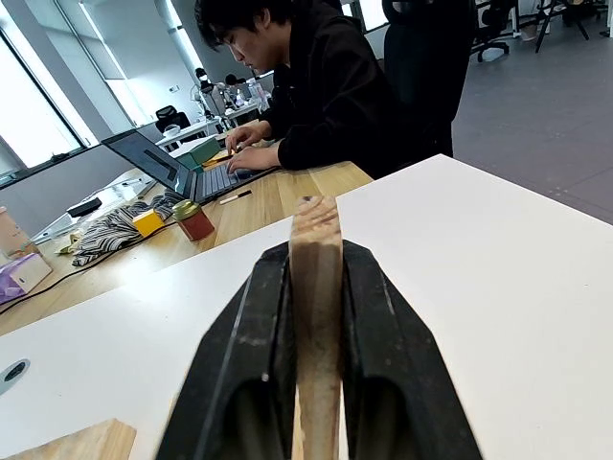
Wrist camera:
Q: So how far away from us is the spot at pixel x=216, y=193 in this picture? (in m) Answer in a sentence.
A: The range from the camera to the spot at pixel x=216, y=193 is 0.793 m.
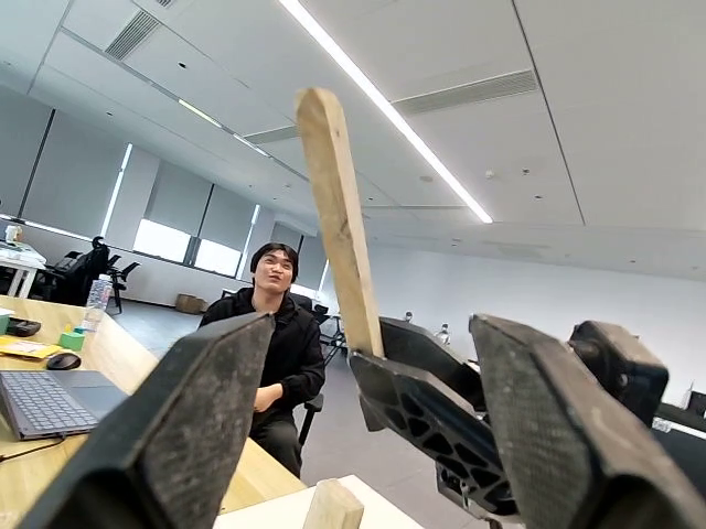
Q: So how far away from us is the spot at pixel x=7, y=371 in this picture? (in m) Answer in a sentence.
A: The range from the camera to the spot at pixel x=7, y=371 is 0.743 m.
